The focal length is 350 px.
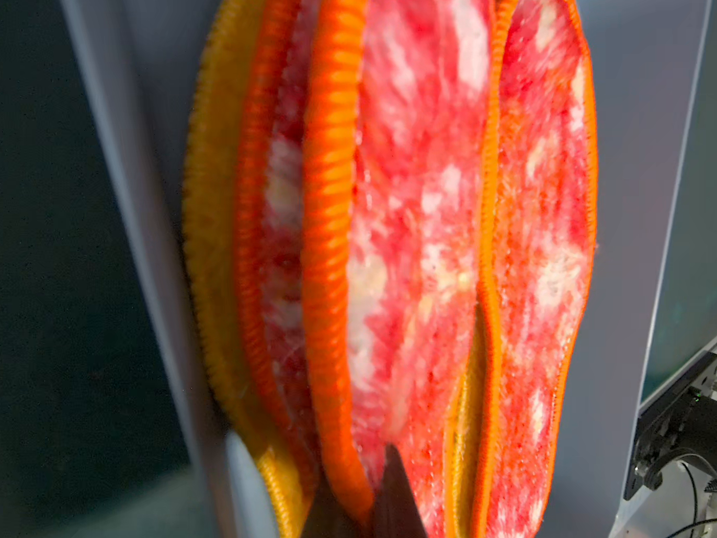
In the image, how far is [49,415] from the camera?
82 millimetres

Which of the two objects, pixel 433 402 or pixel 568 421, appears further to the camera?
pixel 568 421

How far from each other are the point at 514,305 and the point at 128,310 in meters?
0.12

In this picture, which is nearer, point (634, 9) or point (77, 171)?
point (77, 171)

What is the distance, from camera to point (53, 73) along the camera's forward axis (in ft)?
0.23

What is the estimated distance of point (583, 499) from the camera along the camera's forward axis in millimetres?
197

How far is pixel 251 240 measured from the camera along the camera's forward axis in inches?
2.68

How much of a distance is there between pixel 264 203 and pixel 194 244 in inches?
0.82

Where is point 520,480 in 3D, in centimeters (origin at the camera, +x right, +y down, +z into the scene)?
(7.6, 9.3, 16.4)

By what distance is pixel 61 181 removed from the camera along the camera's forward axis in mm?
74

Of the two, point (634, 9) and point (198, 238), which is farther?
point (634, 9)

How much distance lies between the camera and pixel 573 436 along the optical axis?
19.4 cm

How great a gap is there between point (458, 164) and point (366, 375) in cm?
4.6

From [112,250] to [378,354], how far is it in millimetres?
64

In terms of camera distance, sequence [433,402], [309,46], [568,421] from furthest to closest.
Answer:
[568,421] > [433,402] > [309,46]

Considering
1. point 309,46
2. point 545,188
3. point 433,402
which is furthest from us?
point 545,188

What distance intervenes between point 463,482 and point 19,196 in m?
0.17

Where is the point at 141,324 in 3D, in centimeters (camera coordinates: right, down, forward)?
(-5.3, 1.3, 8.8)

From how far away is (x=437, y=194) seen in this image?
2.91 inches

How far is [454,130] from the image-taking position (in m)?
0.07

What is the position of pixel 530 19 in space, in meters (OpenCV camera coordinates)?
(0.051, -0.069, 0.102)

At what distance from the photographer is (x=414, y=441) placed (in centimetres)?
9.2
